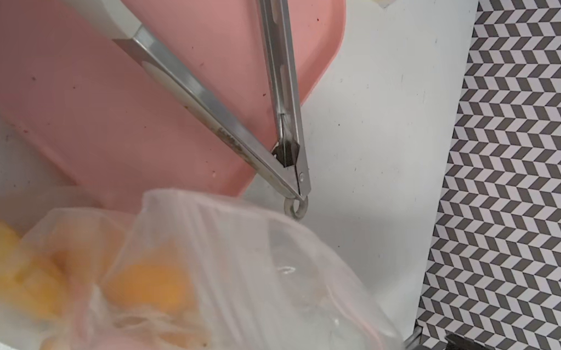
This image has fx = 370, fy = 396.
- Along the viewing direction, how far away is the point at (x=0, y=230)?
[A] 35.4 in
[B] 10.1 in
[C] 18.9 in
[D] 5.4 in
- [D] 5.4 in
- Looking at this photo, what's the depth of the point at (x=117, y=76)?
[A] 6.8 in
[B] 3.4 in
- [A] 6.8 in
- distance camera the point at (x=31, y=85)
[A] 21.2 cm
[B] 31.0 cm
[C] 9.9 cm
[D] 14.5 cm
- [D] 14.5 cm
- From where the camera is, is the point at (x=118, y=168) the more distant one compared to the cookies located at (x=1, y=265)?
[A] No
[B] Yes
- [B] Yes
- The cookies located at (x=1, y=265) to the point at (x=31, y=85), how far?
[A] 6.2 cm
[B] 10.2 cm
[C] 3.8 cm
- [A] 6.2 cm
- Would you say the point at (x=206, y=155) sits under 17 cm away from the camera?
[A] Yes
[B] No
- [B] No
